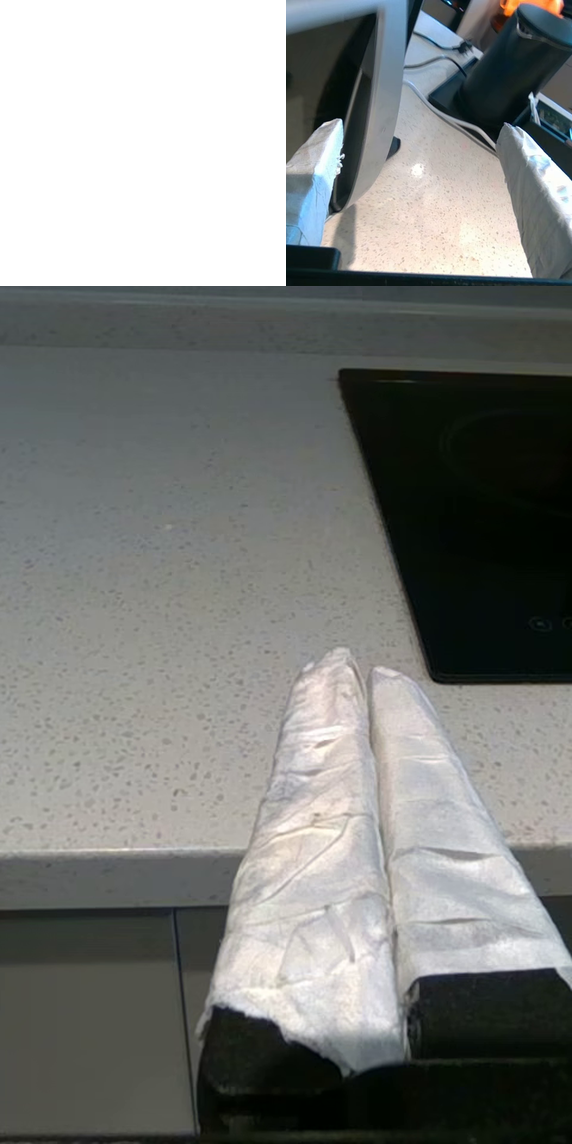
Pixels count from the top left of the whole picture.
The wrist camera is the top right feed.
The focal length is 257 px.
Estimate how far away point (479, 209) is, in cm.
40.6
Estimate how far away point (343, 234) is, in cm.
32.7
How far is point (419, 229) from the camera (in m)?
0.357
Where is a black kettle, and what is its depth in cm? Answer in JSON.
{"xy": [511, 67], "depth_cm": 41.8}
